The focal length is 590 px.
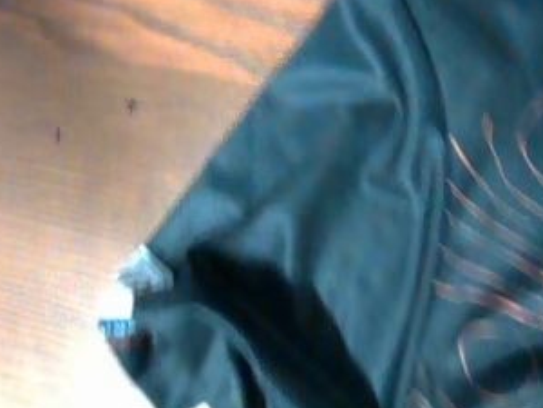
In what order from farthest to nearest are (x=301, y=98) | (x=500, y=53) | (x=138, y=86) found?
1. (x=138, y=86)
2. (x=301, y=98)
3. (x=500, y=53)

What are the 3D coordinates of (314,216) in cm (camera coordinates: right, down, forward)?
(1.8, 0.5, 23.7)

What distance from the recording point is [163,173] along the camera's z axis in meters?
0.26

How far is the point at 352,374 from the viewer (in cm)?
23.6

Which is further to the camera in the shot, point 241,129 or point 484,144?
point 241,129

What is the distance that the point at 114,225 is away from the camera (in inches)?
10.41

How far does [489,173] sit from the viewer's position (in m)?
0.21

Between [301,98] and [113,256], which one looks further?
[113,256]

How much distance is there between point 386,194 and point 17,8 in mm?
178

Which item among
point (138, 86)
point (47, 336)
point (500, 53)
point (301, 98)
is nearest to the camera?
point (500, 53)

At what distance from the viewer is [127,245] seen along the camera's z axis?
0.26m

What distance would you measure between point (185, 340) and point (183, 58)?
0.380ft

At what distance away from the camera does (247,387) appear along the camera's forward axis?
0.771ft

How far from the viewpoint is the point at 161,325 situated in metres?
0.25

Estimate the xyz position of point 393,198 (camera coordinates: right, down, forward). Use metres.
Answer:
(0.048, -0.002, 0.227)

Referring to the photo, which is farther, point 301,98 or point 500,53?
point 301,98

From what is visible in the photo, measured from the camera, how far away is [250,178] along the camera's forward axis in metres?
0.24

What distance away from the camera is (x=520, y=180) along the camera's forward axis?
0.21 m

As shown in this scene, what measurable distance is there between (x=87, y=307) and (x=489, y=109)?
0.19 meters

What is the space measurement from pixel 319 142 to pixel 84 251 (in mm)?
117

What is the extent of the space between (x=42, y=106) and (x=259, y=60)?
0.330 feet

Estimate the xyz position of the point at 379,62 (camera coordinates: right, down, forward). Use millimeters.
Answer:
(41, -53, 225)
